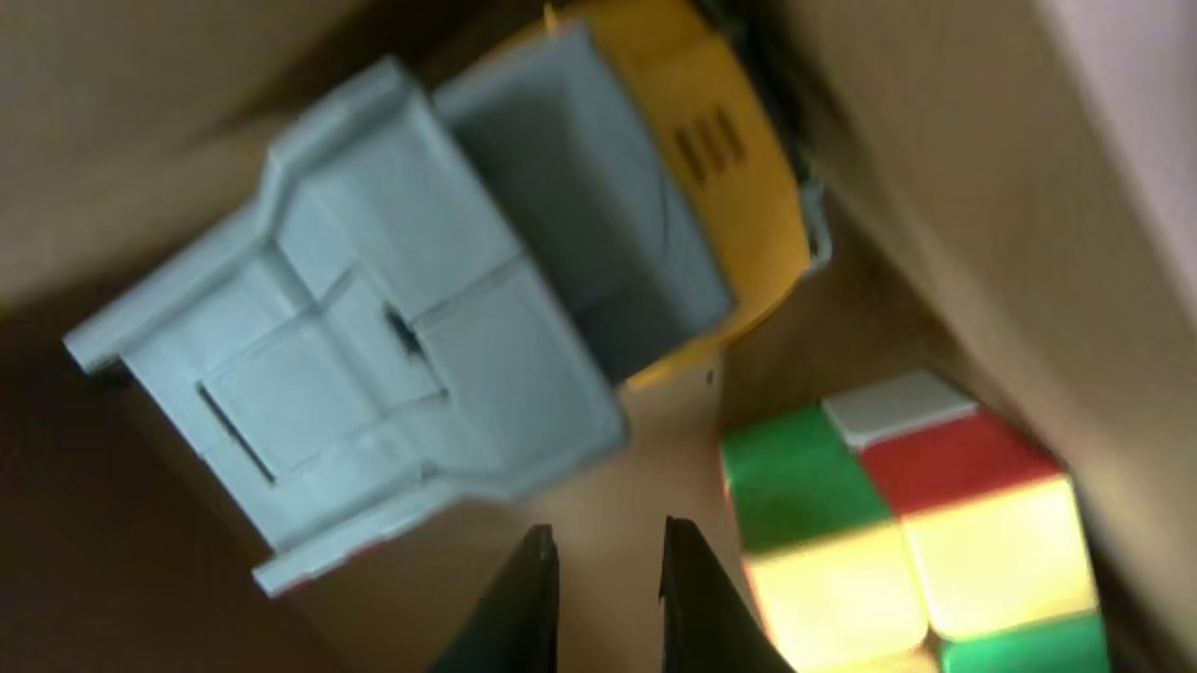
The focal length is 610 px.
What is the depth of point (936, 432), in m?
0.111
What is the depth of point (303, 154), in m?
0.060
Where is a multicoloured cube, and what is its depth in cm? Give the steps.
Pixel: (917, 559)
Endpoints: (749, 578), (1074, 507)
Apparent span = sqrt((1074 - 749)**2 + (578 - 507)**2) = 333 px
Physical span ~ 5.0 cm
Depth = focal length * physical span / apparent span = 610 * 5.0 / 333 = 9.2 cm
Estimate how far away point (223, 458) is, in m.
0.087
